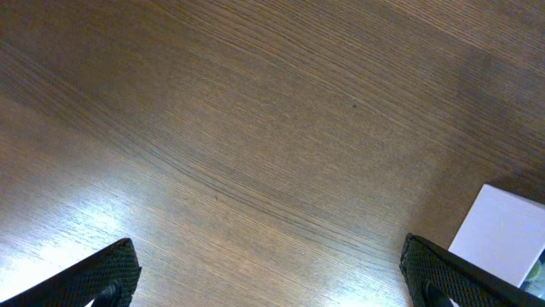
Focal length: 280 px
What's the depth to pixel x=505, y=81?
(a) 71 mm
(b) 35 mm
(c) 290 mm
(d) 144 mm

(c)

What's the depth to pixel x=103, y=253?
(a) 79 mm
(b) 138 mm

(a)

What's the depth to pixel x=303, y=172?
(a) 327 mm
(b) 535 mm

(a)

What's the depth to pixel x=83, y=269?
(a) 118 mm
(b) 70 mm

(b)

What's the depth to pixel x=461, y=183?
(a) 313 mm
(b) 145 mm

(a)

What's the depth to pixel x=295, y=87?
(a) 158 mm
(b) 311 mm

(b)

